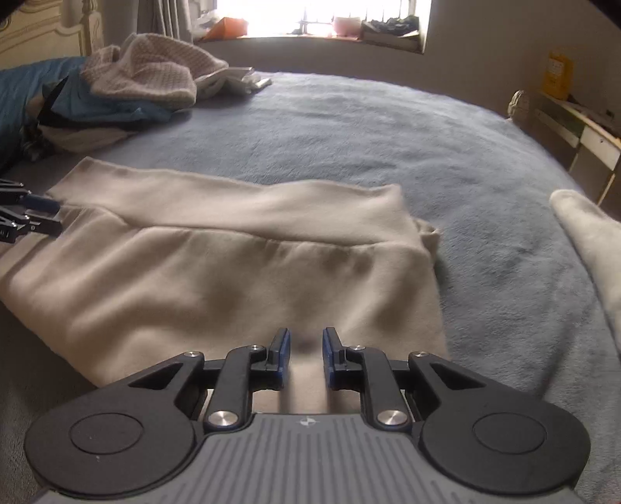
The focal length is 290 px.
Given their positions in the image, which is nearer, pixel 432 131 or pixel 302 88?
pixel 432 131

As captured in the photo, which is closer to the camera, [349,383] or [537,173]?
[349,383]

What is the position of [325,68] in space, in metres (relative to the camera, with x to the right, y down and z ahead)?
(0.099, -1.140, 1.380)

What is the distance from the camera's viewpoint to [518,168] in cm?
43.0

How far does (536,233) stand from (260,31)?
94.74 inches

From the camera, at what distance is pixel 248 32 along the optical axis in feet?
4.643

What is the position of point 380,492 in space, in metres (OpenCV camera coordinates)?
(0.012, 0.039, 0.037)

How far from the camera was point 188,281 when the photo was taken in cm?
18.7

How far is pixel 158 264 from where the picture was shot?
0.641 feet

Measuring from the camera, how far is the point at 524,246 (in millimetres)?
264

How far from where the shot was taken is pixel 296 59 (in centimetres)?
137.0

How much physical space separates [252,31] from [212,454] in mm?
2214

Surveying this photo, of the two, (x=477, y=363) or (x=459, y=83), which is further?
(x=459, y=83)

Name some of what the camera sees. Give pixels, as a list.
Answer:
- folded white garment [590, 233]

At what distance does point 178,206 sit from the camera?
0.239 meters

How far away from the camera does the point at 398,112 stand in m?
0.563

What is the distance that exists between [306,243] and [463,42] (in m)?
1.676

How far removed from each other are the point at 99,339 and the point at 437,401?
0.636 feet
